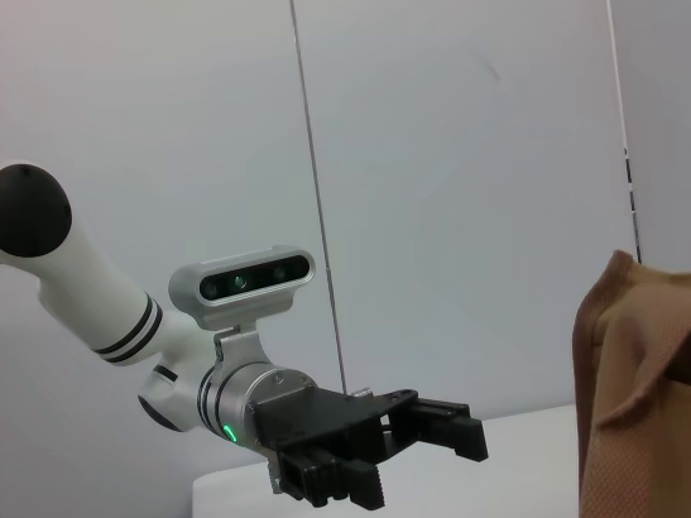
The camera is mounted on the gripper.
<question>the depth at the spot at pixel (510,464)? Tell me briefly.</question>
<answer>Along the camera's viewing axis, the spot at pixel (510,464) is 30.6 inches out.</answer>
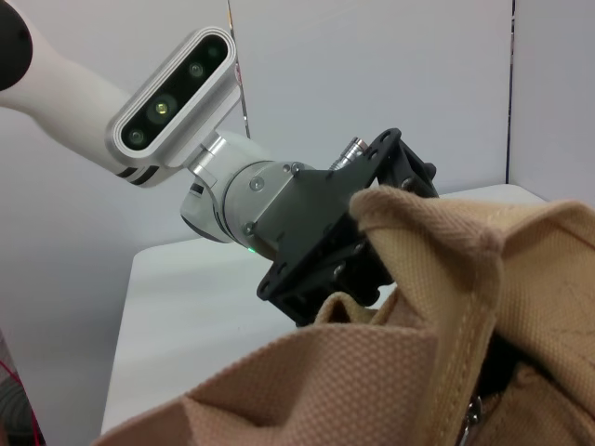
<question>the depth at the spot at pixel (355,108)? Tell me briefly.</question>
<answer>Along the camera's viewing axis, the spot at pixel (355,108) is 32.3 inches out.</answer>
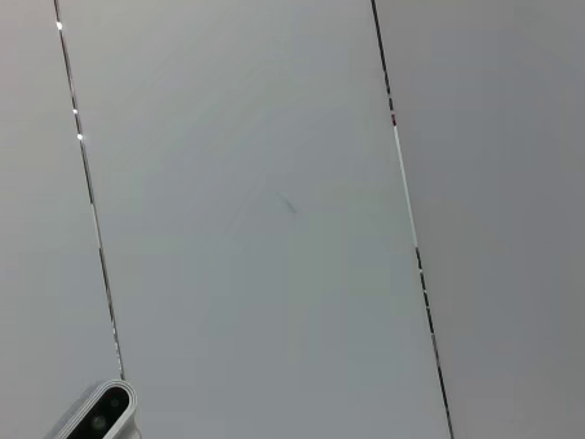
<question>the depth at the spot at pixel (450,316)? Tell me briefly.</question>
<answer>Along the camera's viewing axis, the spot at pixel (450,316) is 38.4 inches out.</answer>
